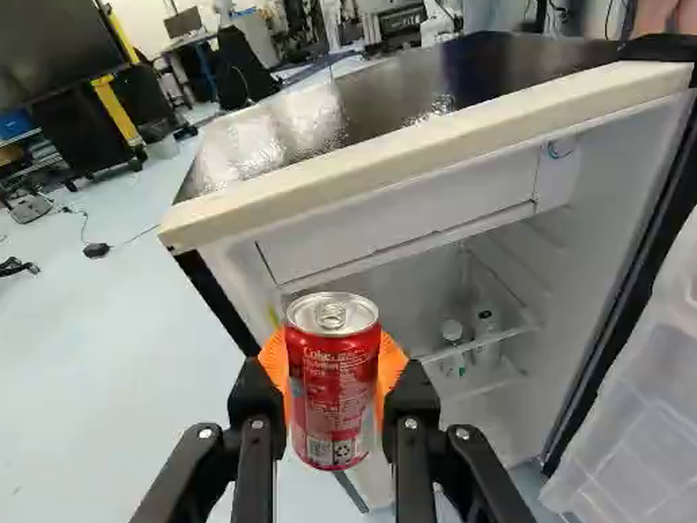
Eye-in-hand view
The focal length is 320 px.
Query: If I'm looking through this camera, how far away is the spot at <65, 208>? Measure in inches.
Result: Approximately 130.7 in.
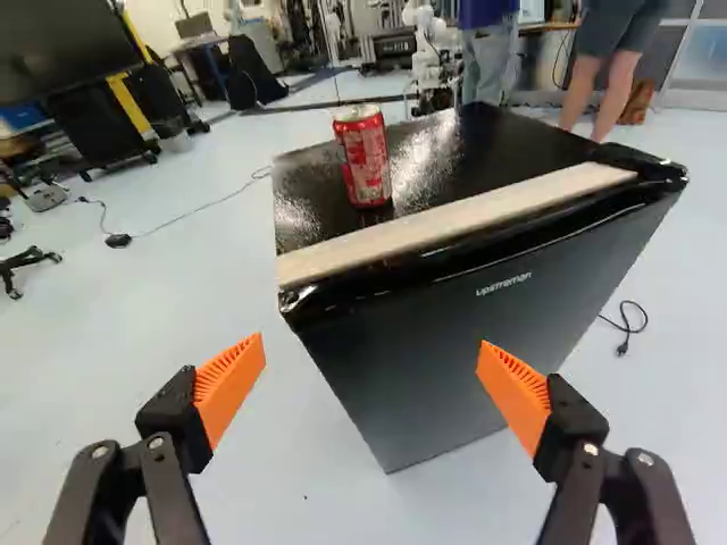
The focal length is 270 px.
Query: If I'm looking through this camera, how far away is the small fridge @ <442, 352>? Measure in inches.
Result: Approximately 14.9 in.
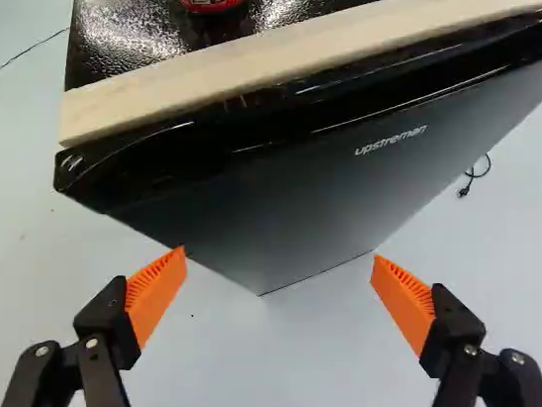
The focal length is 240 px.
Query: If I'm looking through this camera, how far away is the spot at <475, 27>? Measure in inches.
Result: Approximately 7.0 in.
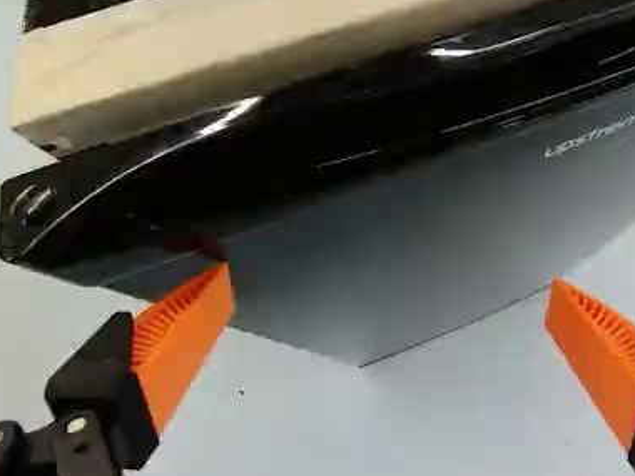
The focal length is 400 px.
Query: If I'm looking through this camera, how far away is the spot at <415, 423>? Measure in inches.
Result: Approximately 31.9 in.
